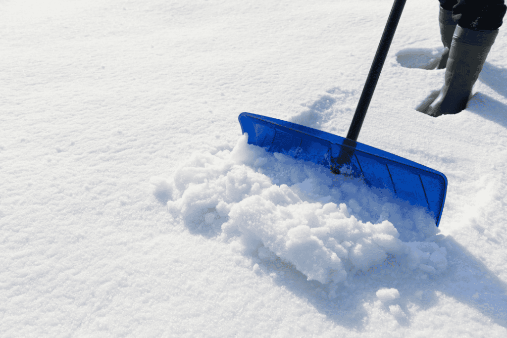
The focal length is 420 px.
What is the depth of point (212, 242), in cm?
99.6
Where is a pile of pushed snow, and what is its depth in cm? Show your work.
Pixel: (298, 213)
Opposite edges: (154, 178), (446, 253)
Apparent span = sqrt((446 - 154)^2 + (253 - 178)^2) = 301 px
Real span ≈ 72.4 cm
Depth = focal length * real span / apparent span = 420 * 72.4 / 301 = 101.0 cm
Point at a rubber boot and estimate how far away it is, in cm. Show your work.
Pixel: (460, 71)
Opposite edges: (436, 116), (481, 29)
Apparent span = sqrt((481 - 436)^2 + (116 - 29)^2) = 98 px
Real span ≈ 33.2 cm
Depth = focal length * real span / apparent span = 420 * 33.2 / 98 = 142.3 cm
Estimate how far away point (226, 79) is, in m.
1.625
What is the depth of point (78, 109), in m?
1.413
